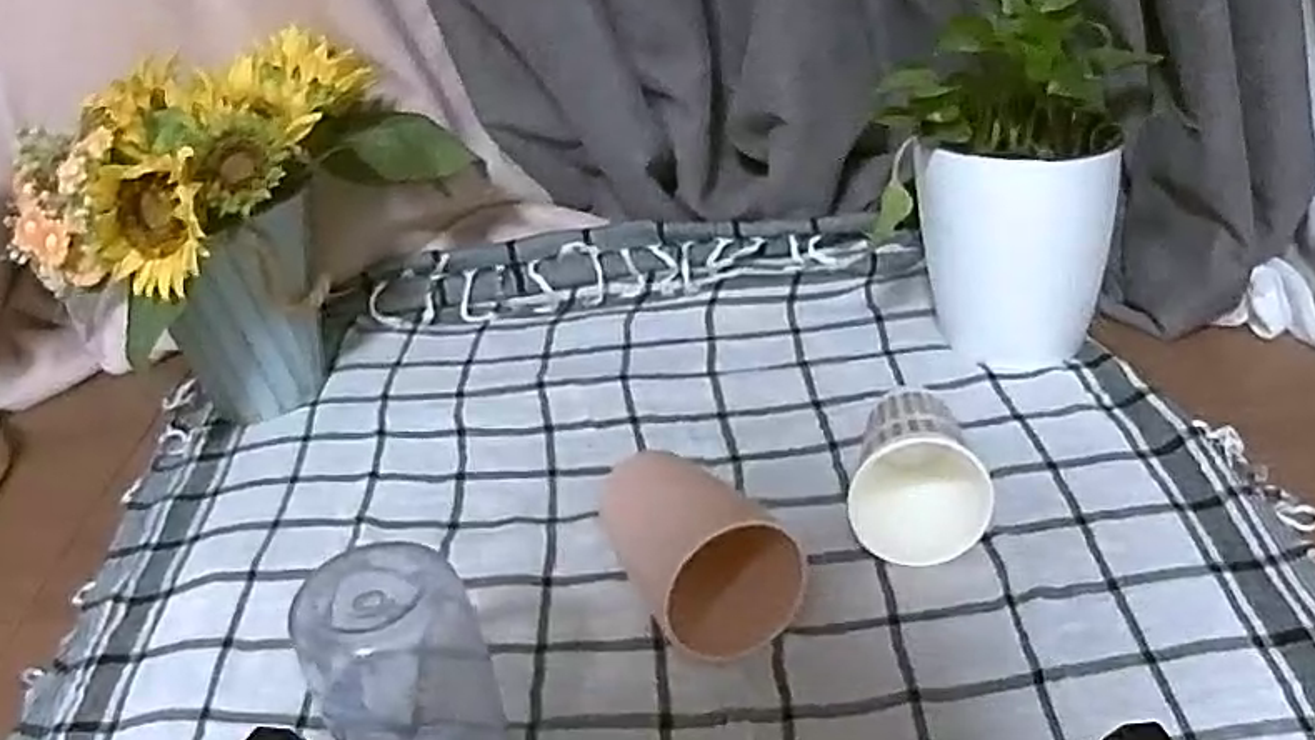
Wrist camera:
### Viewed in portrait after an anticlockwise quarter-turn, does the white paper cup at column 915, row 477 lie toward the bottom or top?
top

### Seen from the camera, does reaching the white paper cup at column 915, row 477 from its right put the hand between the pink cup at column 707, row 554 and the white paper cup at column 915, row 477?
no

